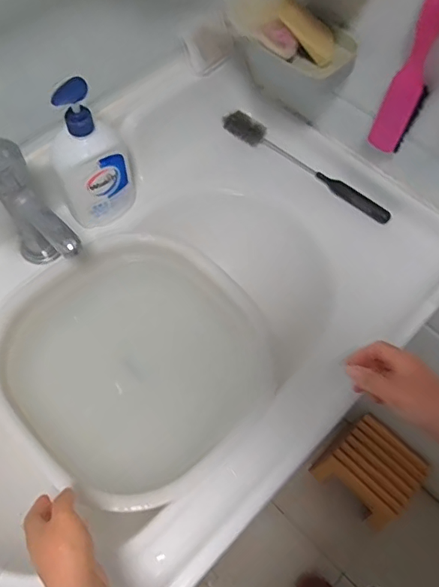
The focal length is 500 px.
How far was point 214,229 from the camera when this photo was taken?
0.726 metres

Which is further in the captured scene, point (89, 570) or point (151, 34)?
point (151, 34)

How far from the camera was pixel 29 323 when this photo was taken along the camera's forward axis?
1.971 feet

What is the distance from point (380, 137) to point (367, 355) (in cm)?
29.9

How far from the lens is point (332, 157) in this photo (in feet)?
2.357

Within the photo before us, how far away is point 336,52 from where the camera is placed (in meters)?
0.605

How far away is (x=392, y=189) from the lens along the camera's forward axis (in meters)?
0.688

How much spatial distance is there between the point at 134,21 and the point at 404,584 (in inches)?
47.79

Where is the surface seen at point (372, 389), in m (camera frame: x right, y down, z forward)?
(0.140, 0.088, 0.451)

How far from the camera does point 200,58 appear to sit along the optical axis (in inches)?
27.50

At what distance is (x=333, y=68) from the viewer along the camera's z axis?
0.604 meters

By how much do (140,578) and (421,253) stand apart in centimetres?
52.1

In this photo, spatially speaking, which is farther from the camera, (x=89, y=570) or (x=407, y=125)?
(x=407, y=125)

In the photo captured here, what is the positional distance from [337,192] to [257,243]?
13.4 cm

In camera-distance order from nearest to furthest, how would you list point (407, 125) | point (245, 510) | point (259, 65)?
point (245, 510), point (407, 125), point (259, 65)

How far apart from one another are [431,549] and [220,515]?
0.815m

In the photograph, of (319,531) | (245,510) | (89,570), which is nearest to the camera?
(89,570)

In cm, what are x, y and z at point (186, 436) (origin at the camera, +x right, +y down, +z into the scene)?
(-4.0, 17.5, 60.5)

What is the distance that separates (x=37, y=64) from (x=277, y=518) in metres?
1.050

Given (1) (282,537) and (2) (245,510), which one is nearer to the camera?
(2) (245,510)

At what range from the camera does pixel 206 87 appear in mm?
727

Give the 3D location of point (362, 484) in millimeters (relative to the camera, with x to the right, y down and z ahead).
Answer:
(321, 426, 1095)

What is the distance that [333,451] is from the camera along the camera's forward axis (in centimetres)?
112.1
